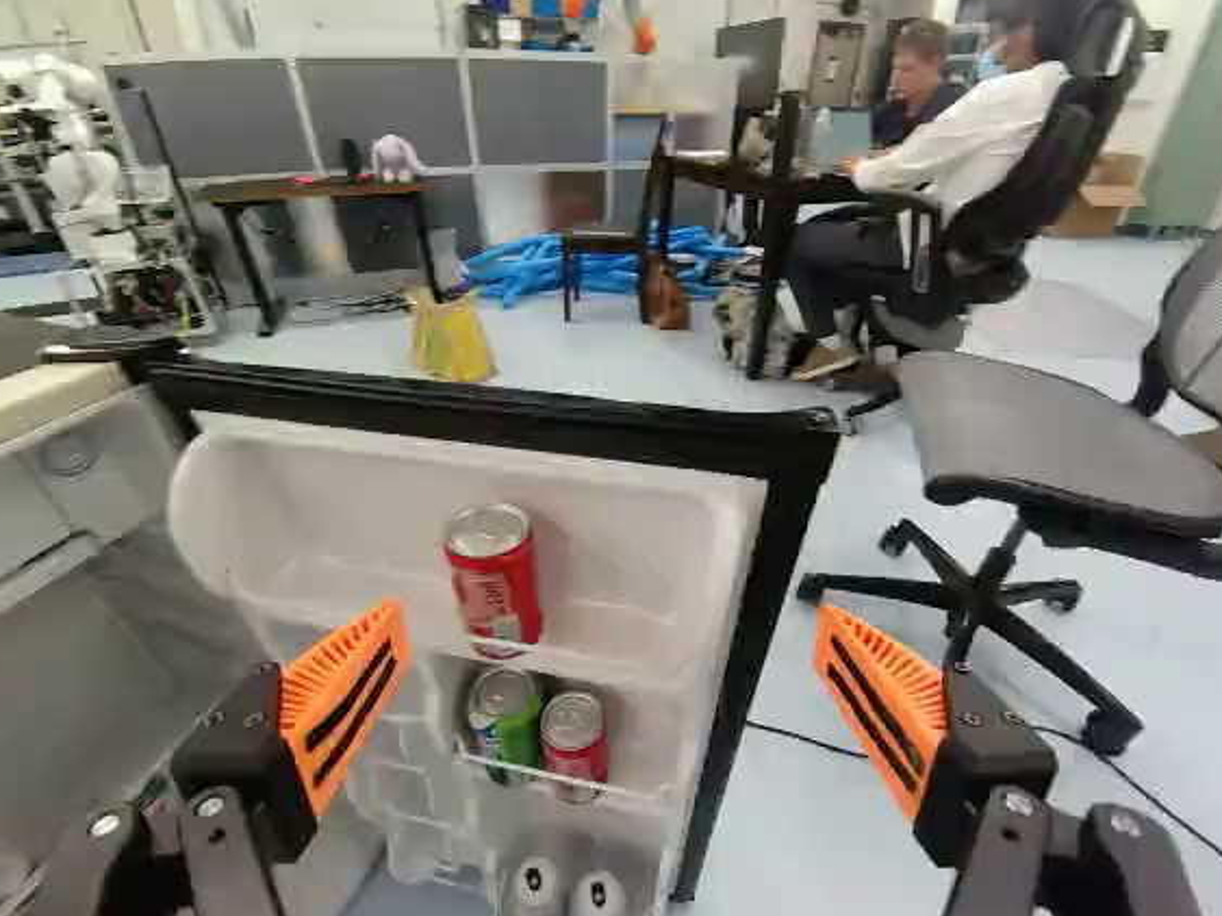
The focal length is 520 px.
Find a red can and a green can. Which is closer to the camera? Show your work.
Red can: at (493, 576), depth ~ 33.1 cm
Green can: at (506, 721), depth ~ 44.0 cm
Comparison: 33.1 < 44.0
Closer: red can
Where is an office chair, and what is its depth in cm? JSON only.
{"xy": [1068, 454], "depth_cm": 75.5}
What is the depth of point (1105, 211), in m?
4.259
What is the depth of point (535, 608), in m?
0.370
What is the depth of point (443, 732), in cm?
45.9
